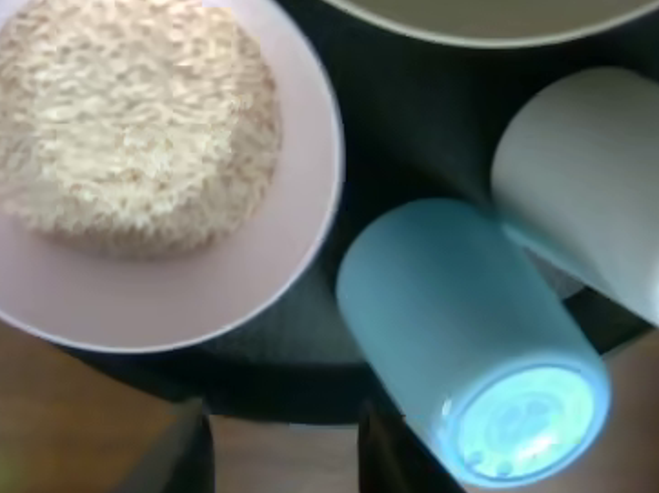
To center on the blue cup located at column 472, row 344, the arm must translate right.
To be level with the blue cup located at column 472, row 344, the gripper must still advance 3 inches.
